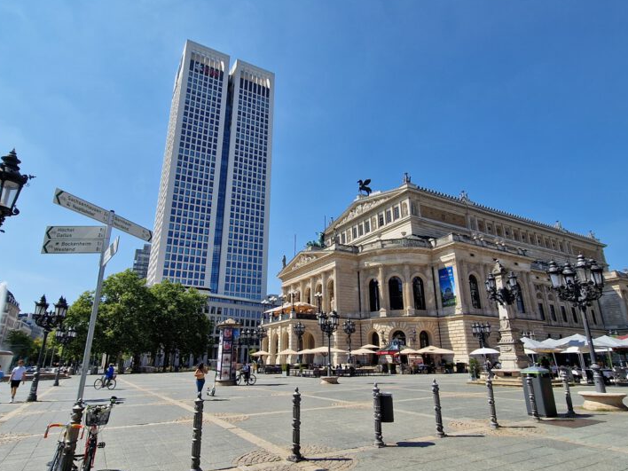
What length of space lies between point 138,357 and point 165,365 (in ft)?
15.3

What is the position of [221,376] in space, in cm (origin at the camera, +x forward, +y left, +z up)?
(2342, 581, -890)

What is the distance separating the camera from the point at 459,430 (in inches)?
322

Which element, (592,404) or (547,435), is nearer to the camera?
(547,435)

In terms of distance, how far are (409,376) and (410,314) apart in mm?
9599

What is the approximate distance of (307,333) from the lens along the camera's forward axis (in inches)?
1642

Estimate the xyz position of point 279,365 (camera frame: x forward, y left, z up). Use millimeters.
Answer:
(39551, 3589, -13903)

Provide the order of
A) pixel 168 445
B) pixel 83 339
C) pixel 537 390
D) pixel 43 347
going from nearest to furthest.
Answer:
pixel 168 445, pixel 537 390, pixel 43 347, pixel 83 339

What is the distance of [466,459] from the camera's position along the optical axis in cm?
601

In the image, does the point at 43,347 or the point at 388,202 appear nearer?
the point at 43,347

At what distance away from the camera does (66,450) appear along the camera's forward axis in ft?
14.0

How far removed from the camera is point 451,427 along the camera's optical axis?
8461mm

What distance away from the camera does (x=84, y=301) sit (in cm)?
4514

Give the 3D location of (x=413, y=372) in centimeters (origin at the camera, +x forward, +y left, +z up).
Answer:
(3385, -912, -1247)

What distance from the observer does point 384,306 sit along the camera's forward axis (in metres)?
39.7

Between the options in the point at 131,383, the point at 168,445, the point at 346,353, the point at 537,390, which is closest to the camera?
the point at 168,445

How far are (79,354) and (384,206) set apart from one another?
146ft

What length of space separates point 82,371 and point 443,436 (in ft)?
22.0

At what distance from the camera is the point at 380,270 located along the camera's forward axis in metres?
40.8

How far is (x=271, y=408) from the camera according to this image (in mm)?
12378

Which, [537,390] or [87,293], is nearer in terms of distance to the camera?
[537,390]

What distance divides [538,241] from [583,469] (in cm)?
6643

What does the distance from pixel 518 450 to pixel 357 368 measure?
1116 inches
